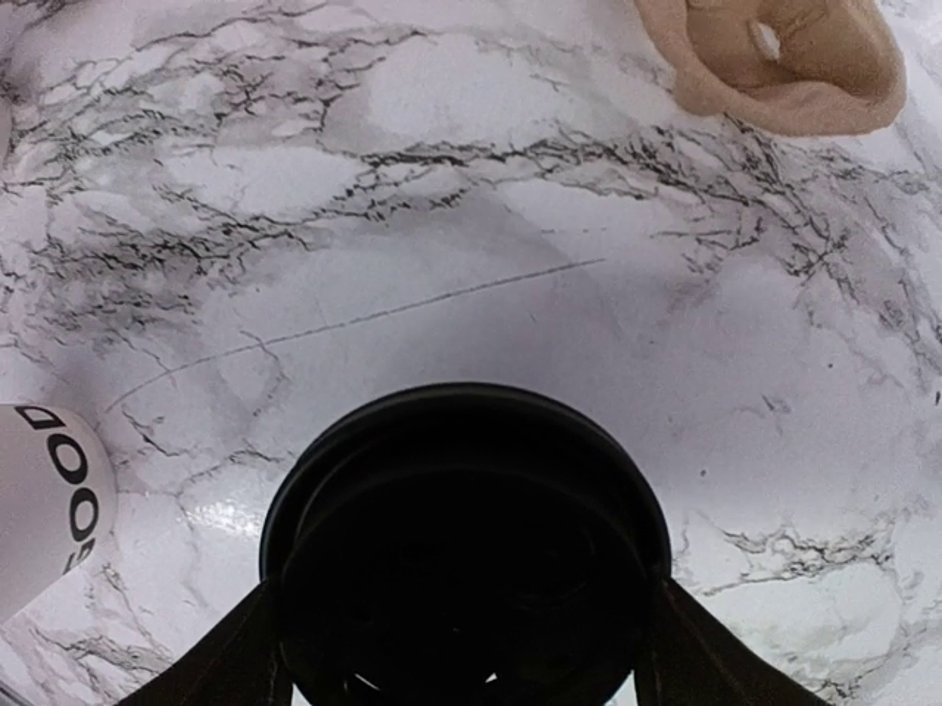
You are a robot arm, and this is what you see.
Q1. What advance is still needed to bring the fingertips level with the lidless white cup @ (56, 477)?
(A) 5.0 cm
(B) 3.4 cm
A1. (B)

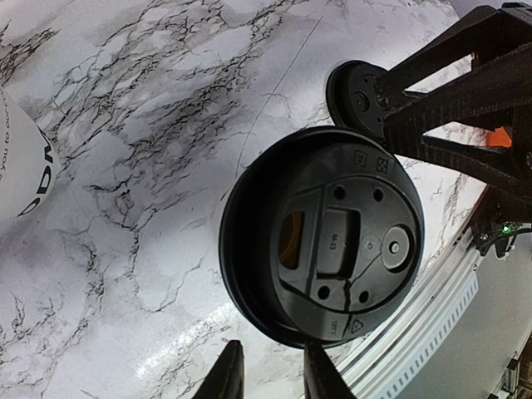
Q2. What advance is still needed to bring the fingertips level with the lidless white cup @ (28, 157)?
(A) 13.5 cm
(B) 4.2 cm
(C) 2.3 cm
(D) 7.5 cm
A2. (B)

